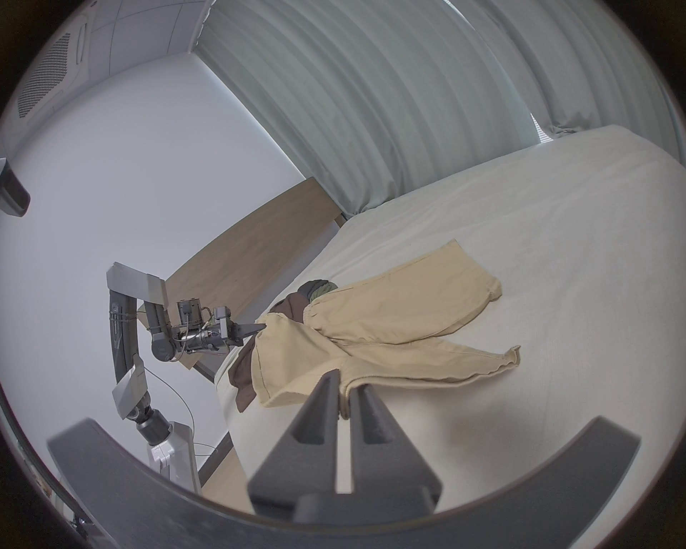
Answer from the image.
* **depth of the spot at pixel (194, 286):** 79.8 centimetres
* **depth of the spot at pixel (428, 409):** 19.8 centimetres
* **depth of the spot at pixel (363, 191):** 130.0 centimetres
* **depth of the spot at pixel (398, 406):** 22.3 centimetres
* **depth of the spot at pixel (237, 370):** 52.2 centimetres
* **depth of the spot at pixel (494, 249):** 32.6 centimetres
